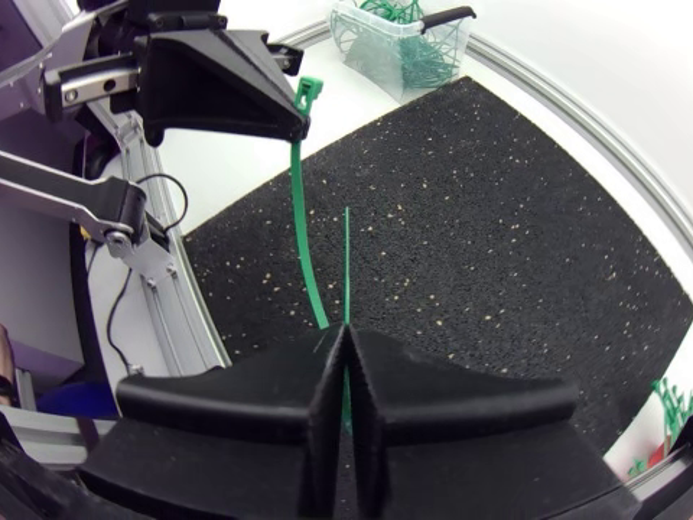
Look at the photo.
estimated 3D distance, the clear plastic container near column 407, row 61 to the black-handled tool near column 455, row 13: 112mm
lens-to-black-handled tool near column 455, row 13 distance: 383mm
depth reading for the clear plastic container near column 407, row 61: 455mm
